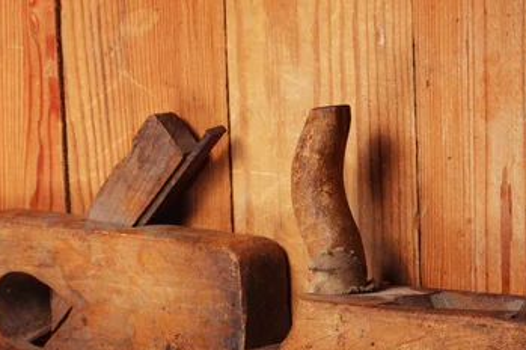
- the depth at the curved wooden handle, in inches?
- 35.0 inches
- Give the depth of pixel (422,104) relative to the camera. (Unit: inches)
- 35.5 inches
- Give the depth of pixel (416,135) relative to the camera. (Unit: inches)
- 35.6 inches
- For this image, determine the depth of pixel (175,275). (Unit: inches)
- 36.7 inches
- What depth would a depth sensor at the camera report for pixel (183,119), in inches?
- 38.6 inches
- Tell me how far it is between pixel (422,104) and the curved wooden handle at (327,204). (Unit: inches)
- 2.6 inches
